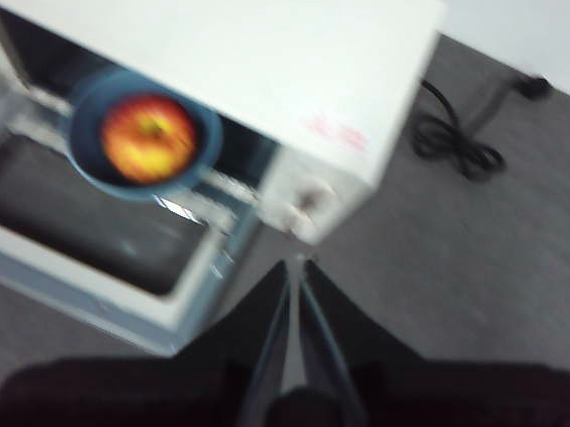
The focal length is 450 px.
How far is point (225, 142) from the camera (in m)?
0.492
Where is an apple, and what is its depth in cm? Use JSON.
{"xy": [147, 128], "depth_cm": 35.9}
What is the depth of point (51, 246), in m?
0.446
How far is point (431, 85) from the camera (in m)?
0.613
